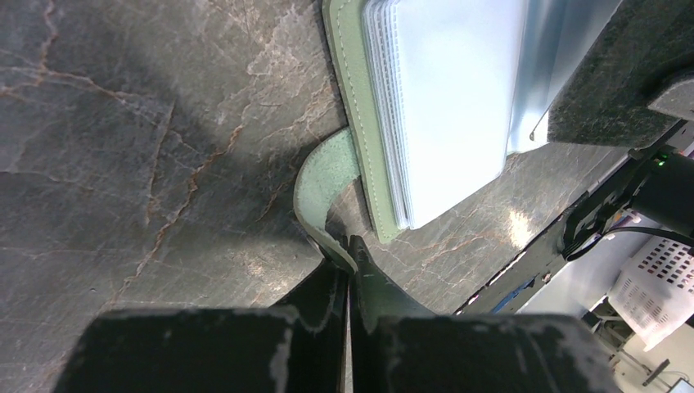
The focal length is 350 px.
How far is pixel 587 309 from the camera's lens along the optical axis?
683 mm

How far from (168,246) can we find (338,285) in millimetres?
54

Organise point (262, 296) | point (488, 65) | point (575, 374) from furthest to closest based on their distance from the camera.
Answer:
point (262, 296) → point (488, 65) → point (575, 374)

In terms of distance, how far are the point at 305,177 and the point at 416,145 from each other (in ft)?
0.133

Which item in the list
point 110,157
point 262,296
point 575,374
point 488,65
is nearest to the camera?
point 575,374

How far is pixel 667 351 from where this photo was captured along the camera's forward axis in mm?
3886

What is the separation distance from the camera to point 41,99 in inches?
2.82

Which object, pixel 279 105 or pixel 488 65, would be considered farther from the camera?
pixel 488 65

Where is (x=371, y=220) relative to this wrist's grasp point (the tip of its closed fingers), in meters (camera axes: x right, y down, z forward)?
(0.010, -0.009, 0.004)

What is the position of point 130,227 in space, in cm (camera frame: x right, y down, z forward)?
(-6.1, 0.8, 9.7)

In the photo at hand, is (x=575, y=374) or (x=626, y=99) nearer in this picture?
(x=575, y=374)

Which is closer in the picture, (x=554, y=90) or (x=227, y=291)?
(x=227, y=291)

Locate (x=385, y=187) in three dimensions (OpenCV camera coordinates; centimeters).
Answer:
(1.3, -0.4, 13.7)

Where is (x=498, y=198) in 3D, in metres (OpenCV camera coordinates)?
(0.088, 0.001, 0.212)

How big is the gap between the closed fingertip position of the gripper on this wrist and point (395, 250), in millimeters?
39

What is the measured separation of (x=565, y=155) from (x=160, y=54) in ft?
0.787

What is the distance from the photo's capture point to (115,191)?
89mm

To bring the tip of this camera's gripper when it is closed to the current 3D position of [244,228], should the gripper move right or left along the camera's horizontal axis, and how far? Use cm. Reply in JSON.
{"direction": "left", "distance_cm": 3.4}

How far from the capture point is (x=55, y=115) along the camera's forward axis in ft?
0.244

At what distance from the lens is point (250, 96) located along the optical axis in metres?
0.095

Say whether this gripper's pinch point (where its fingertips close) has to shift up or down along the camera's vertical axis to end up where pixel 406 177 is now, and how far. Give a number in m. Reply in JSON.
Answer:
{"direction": "up", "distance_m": 0.026}

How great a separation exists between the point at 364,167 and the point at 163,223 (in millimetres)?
67

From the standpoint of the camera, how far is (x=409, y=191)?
0.137m

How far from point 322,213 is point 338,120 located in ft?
0.115

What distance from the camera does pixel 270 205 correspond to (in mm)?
119

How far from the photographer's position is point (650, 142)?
0.484 feet
